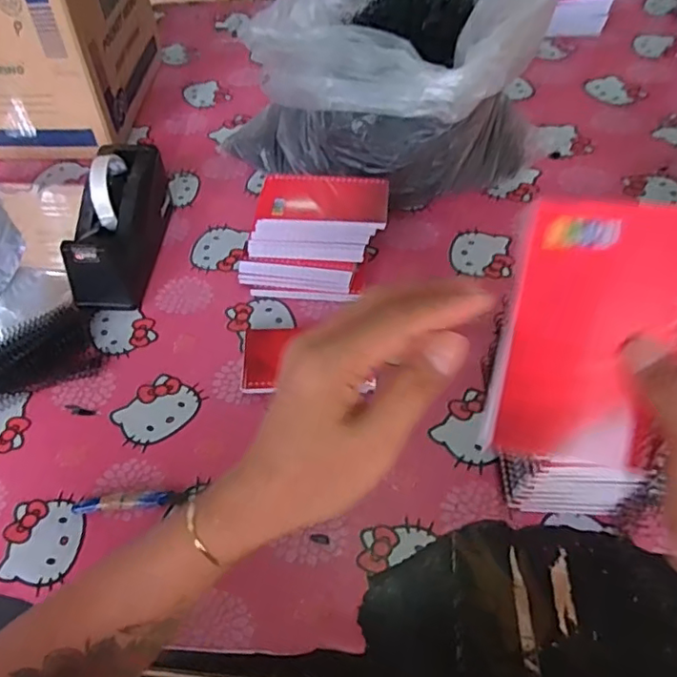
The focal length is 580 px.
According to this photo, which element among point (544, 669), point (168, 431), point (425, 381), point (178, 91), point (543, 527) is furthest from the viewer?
point (178, 91)

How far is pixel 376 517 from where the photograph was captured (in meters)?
0.506

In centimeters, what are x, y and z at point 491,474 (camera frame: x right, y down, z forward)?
(13.8, 12.7, 53.7)

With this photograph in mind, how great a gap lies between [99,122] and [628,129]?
76.6 cm

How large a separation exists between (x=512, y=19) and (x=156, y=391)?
536 millimetres

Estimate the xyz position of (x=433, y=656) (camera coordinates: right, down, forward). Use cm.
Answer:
(7.2, 24.7, 43.4)

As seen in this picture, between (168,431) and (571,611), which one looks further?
(168,431)

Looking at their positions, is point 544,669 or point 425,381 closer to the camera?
point 425,381

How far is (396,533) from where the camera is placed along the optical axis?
0.497 m

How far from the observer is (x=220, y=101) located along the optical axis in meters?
1.005

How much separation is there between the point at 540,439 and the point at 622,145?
71.1cm

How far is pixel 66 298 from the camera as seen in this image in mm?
673

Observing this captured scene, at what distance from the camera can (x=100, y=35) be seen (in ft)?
2.753

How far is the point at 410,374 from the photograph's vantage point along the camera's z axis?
0.258m

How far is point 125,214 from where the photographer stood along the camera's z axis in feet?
2.198

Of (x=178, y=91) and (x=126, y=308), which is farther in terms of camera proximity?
(x=178, y=91)

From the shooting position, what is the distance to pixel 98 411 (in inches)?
22.66

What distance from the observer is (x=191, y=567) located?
281mm

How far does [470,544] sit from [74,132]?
783 millimetres

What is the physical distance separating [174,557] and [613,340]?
247mm

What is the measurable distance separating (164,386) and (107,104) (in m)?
0.485

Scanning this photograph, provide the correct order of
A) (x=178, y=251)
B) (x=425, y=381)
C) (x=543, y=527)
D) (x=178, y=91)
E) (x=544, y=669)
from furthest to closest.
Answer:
(x=178, y=91) > (x=178, y=251) > (x=543, y=527) > (x=544, y=669) > (x=425, y=381)

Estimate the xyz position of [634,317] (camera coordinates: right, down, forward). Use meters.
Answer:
(0.143, -0.008, 0.301)
